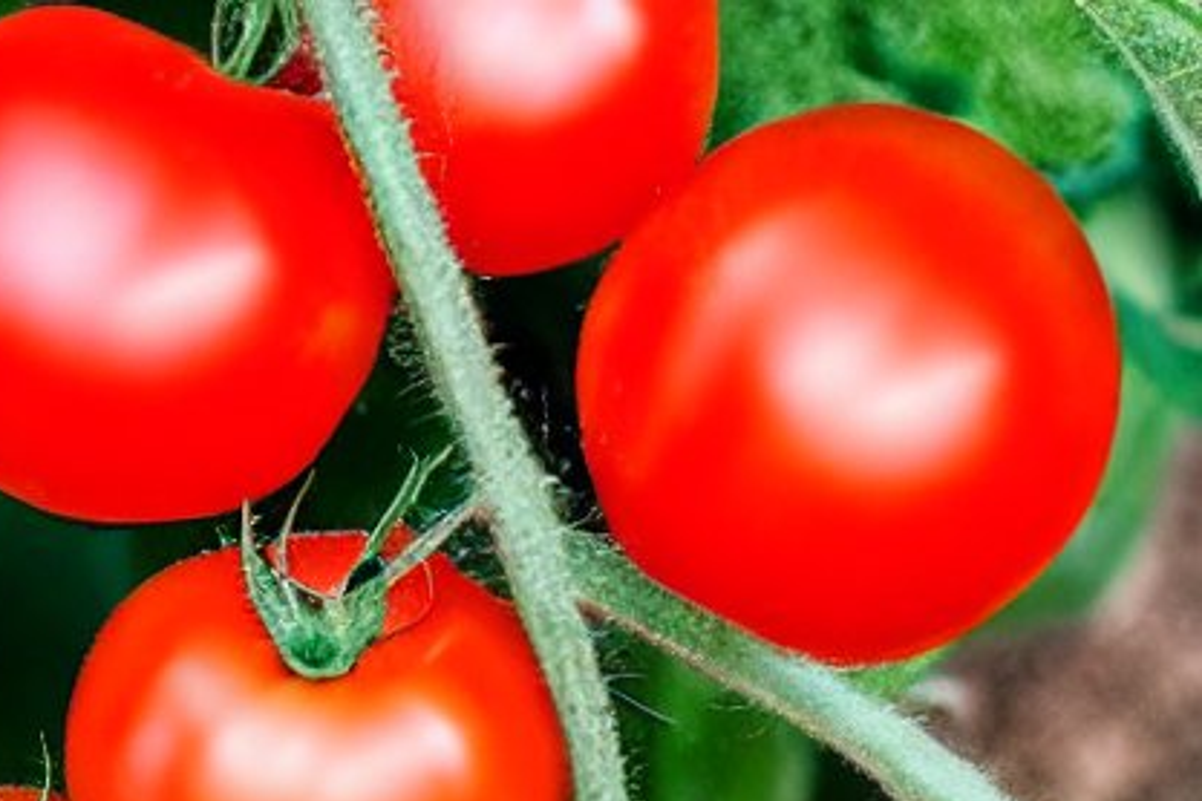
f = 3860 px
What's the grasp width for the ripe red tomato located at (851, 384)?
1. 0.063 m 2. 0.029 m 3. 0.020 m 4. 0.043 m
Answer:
1. 0.063 m
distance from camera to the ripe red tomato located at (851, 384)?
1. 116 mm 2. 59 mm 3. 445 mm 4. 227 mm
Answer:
3. 445 mm
